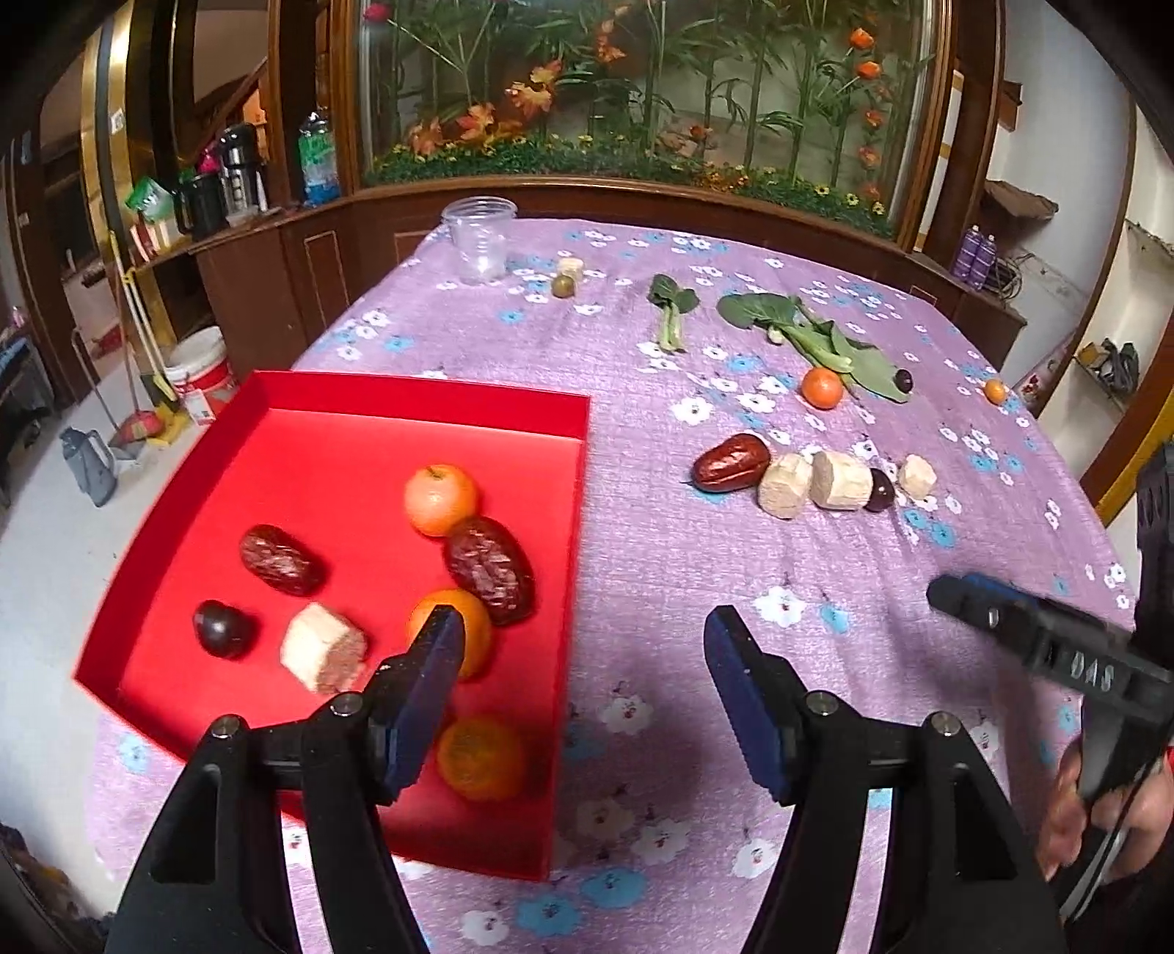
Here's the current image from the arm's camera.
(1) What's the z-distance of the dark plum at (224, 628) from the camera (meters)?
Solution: 0.143 m or so.
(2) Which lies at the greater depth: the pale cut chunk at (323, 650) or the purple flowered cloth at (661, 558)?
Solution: The purple flowered cloth is further.
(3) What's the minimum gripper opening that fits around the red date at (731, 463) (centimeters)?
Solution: Approximately 2.9 cm.
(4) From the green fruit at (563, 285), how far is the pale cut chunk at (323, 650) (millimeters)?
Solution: About 380 mm apart.
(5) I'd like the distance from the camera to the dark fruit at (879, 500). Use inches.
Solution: The camera is 9.5 in from the dark fruit at (879, 500).
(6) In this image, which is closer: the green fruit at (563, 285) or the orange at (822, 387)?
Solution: The orange is nearer.
